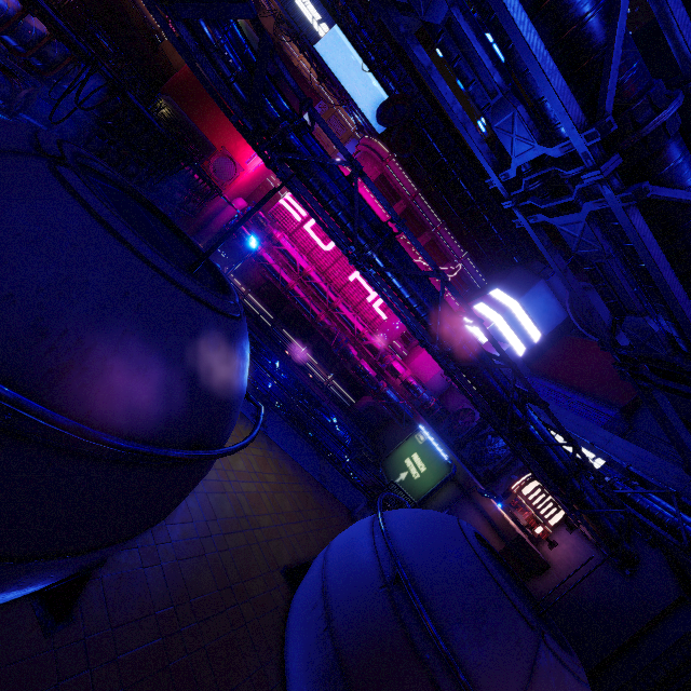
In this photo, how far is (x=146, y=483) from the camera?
4.80 metres

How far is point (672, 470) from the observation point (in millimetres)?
19875

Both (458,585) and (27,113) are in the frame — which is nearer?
(458,585)

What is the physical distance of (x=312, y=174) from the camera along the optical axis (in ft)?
39.0

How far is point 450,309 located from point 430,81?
960cm

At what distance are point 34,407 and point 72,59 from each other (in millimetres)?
22203

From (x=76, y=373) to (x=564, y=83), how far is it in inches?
285

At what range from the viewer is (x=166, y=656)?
6.23 metres

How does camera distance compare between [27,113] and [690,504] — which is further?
[27,113]

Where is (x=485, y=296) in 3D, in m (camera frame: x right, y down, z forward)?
(17.36, -6.10, 42.91)

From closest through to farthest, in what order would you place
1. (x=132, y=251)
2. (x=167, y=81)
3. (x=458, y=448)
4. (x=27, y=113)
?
(x=132, y=251) < (x=27, y=113) < (x=458, y=448) < (x=167, y=81)

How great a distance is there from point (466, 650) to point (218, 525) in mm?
6690

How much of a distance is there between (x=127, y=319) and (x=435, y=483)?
26485 millimetres

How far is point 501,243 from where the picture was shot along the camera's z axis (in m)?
52.1

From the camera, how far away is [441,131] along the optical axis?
1841 inches

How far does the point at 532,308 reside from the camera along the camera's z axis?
136 ft

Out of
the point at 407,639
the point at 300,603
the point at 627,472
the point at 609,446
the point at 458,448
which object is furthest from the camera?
the point at 458,448

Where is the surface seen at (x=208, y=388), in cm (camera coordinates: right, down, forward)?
(-213, 66, 538)

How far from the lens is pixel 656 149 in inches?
209

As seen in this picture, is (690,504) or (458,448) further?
(458,448)

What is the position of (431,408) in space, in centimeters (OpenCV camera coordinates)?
(901, 663, 3628)

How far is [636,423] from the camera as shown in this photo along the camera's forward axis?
30.8m

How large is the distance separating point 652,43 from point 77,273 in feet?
215
